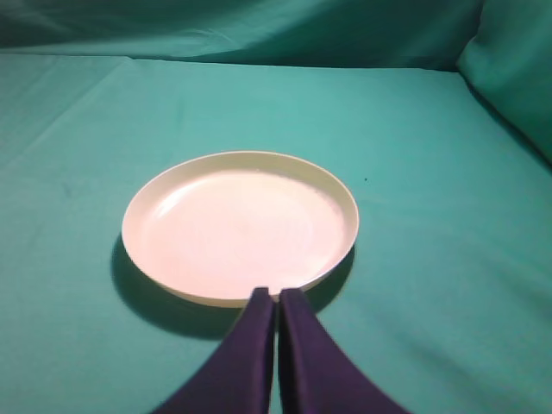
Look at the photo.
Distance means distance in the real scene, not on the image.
Q: How far is the spot at pixel (481, 283) away from the spot at pixel (288, 70)?
A: About 16.7 inches.
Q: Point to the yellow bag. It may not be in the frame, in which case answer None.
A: None
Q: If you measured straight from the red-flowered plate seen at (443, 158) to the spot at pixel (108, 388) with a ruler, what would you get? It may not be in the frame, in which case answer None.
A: None
